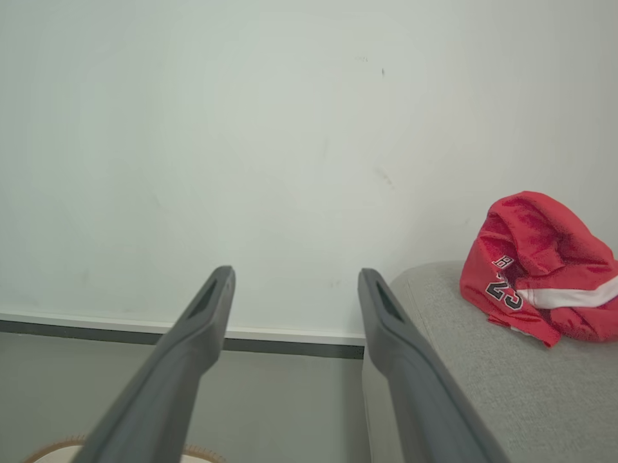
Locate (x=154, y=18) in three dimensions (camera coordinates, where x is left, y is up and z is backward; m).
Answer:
(0.239, 0.329, -0.489)

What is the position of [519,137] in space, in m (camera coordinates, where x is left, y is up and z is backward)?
(-0.344, 0.155, -0.529)

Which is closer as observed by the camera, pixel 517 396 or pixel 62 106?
pixel 517 396

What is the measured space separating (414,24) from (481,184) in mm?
279

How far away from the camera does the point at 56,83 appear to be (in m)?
0.529

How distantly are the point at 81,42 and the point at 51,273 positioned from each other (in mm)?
496

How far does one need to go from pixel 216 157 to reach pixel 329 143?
201 millimetres

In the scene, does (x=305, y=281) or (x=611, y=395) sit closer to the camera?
(x=611, y=395)

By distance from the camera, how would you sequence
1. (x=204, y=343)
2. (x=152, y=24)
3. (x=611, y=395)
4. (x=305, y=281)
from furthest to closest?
(x=305, y=281)
(x=152, y=24)
(x=611, y=395)
(x=204, y=343)

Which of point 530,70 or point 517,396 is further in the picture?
point 530,70

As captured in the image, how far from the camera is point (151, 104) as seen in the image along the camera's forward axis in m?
0.537

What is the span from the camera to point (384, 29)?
0.483 m

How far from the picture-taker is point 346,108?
0.527 m

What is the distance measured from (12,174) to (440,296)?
810 mm

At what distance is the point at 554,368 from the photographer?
0.267 meters

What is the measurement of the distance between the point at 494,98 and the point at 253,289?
55.6 cm

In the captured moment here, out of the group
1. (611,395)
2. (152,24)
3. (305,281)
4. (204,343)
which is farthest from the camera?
(305,281)

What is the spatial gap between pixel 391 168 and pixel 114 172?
0.510 m

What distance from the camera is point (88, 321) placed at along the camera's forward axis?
723mm

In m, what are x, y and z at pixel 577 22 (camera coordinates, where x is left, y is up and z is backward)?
(-0.392, 0.307, -0.464)

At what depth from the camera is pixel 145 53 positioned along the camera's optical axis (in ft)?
1.665

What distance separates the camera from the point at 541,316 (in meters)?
0.313

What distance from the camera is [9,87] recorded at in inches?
21.00
